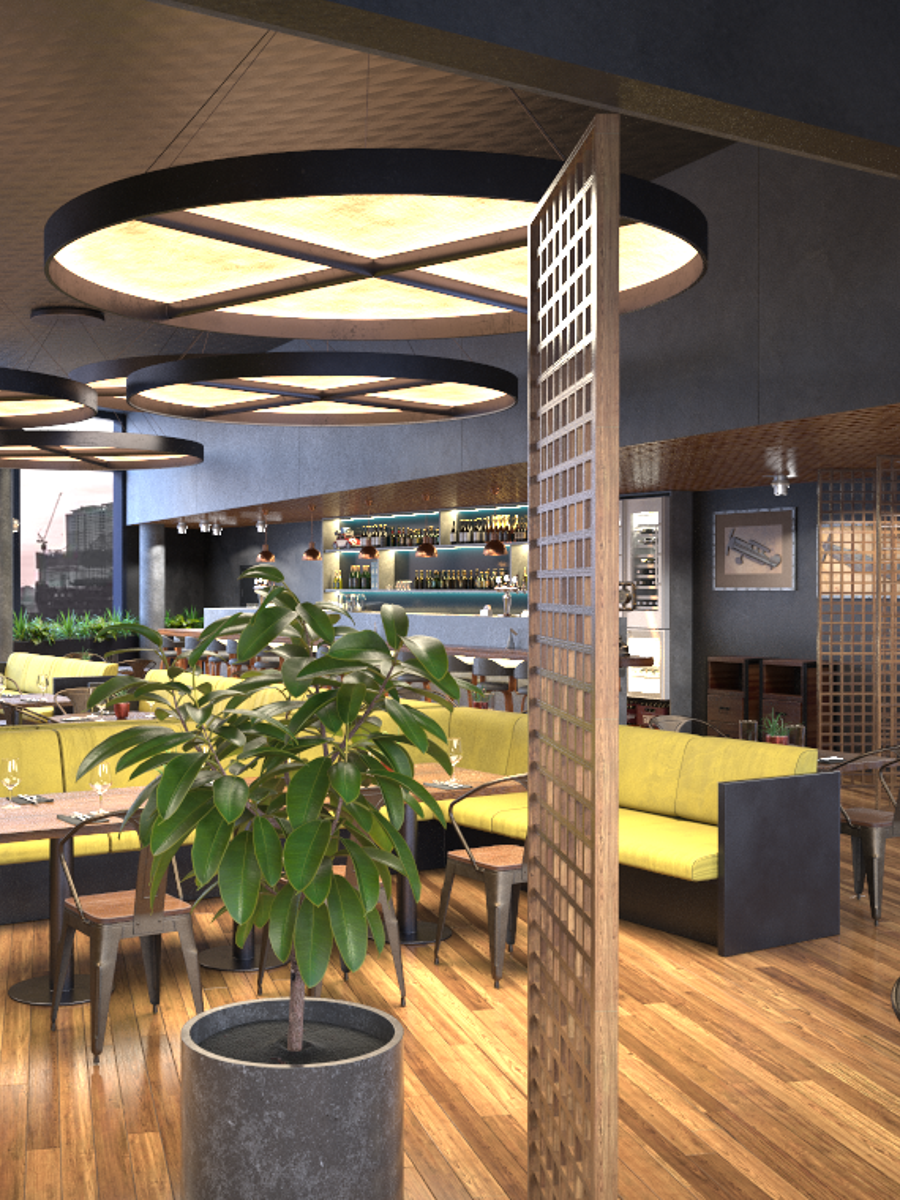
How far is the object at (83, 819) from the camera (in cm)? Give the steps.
Edge pixels: (56, 818), (108, 816)
True size ≈ 21.0 cm
Size in the image = √((108 − 56)² + (818 − 816)²) = 52 px
Focal length ≈ 1400 px
Depth = focal length × true size / size in the image = 1400 × 21.0 / 52 = 565.4 cm
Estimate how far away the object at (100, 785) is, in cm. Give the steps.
Edge pixels: (102, 763), (102, 815)
True size ≈ 21.7 cm
Size in the image = 815 − 763 = 52 px
Depth = focal length × true size / size in the image = 1400 × 21.7 / 52 = 584.2 cm
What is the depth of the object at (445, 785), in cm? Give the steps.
Edge pixels: (423, 785), (472, 785)
True size ≈ 23.1 cm
Size in the image = 472 − 423 = 49 px
Depth = focal length × true size / size in the image = 1400 × 23.1 / 49 = 660.0 cm
